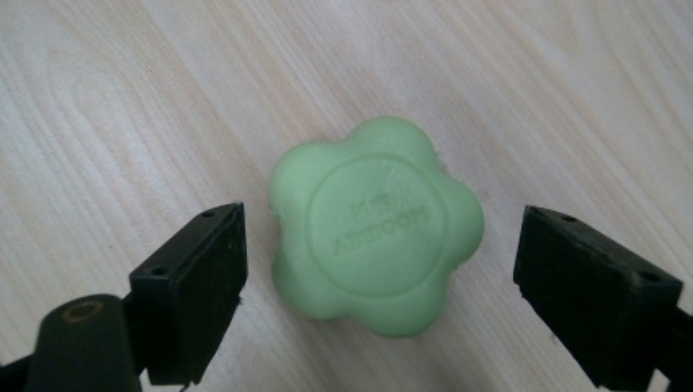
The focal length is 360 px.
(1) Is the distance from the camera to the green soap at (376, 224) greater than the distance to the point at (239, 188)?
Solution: no
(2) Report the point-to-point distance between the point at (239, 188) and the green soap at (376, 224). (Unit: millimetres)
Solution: roughly 58 mm
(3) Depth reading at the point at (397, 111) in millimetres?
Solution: roughly 135 mm
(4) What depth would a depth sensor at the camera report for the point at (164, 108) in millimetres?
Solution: roughly 129 mm
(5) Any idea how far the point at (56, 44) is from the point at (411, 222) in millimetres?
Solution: roughly 141 mm
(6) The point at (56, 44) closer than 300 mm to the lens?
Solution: yes
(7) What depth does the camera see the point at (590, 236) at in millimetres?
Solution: roughly 76 mm
